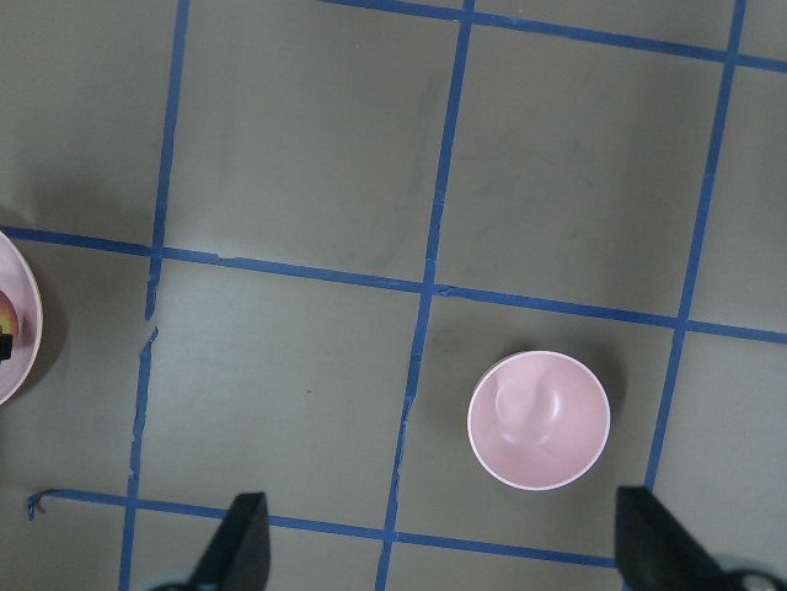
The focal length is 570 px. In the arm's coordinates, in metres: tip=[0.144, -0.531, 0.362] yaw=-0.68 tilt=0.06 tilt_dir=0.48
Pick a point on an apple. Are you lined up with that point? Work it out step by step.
Apple: at (9, 320)
Going straight down, the gripper lands at: (403, 342)
Gap right in the picture ~ -0.311 m
Gap up in the picture ~ 0.034 m
Picture right, in the arm's axes = (cos(yaw), sin(yaw)) = (cos(-0.68), sin(-0.68)) = (0.778, -0.629)
Picture up, in the arm's axes = (-sin(yaw), cos(yaw)) = (0.629, 0.778)
Move = gap right * picture right + gap up * picture up = -0.311 * (0.778, -0.629) + 0.034 * (0.629, 0.778) = (-0.221, 0.222) m
Target = tip + move = (0.144, -0.531) + (-0.221, 0.222) = (-0.077, -0.309) m
Length of the move = sqrt((-0.221)**2 + 0.222**2) = 0.313 m
Lined up (within 0.02 m)? 0.313 >= 0.02, so no
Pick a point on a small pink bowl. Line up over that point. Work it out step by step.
Small pink bowl: at (539, 406)
Going straight down, the gripper lands at: (403, 342)
Gap right in the picture ~ 0.125 m
Gap up in the picture ~ -0.064 m
Picture right, in the arm's axes = (cos(yaw), sin(yaw)) = (cos(-0.68), sin(-0.68)) = (0.778, -0.629)
Picture up, in the arm's axes = (-sin(yaw), cos(yaw)) = (0.629, 0.778)
Move = gap right * picture right + gap up * picture up = 0.125 * (0.778, -0.629) + (-0.064) * (0.629, 0.778) = (0.057, -0.128) m
Target = tip + move = (0.144, -0.531) + (0.057, -0.128) = (0.201, -0.659) m
Length of the move = sqrt(0.057**2 + (-0.128)**2) = 0.140 m
Lined up before moving (within 0.02 m)? 0.140 >= 0.02, so no
